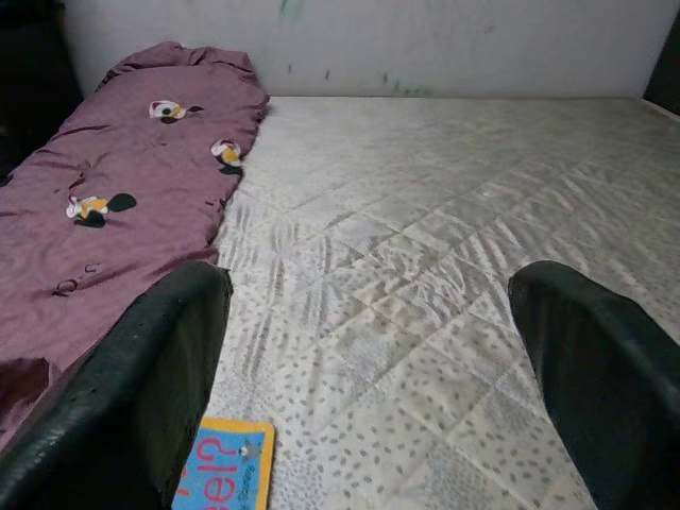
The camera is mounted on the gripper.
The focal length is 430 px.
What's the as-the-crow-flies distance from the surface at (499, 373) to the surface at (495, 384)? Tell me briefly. I'd say 18 millimeters.
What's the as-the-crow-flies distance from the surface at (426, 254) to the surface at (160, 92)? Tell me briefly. I'd say 883 millimeters.
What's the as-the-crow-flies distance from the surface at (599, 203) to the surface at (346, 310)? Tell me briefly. I'd say 590 millimeters.
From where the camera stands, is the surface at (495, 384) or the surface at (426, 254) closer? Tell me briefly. The surface at (495, 384) sits closer.
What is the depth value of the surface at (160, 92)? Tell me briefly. Approximately 1167 millimeters.
